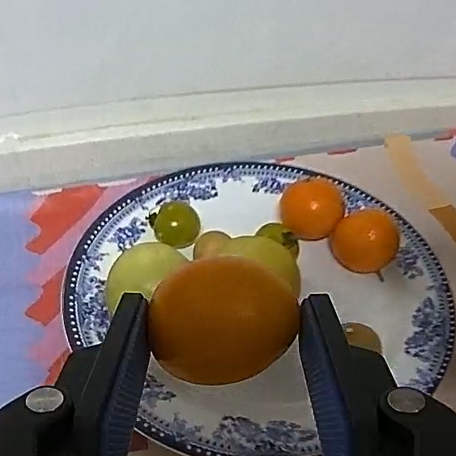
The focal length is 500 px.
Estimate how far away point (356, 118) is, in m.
0.376
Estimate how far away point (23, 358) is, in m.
0.234
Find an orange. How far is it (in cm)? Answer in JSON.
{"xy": [221, 320], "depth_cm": 10.8}
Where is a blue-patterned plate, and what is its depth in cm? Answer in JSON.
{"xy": [433, 326], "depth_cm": 24.8}
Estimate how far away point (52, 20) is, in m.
0.282
